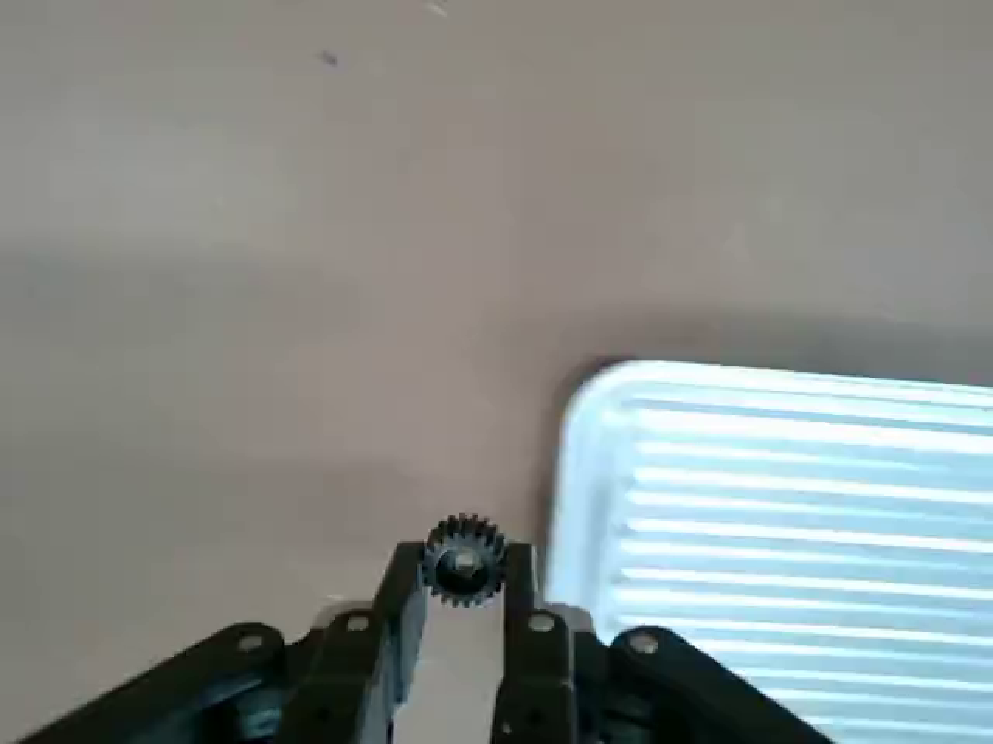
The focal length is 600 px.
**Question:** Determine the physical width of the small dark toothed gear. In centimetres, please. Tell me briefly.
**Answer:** About 2.0 centimeters across.

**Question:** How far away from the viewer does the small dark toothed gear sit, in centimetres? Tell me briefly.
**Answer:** Somewhere near 14.5 centimeters.

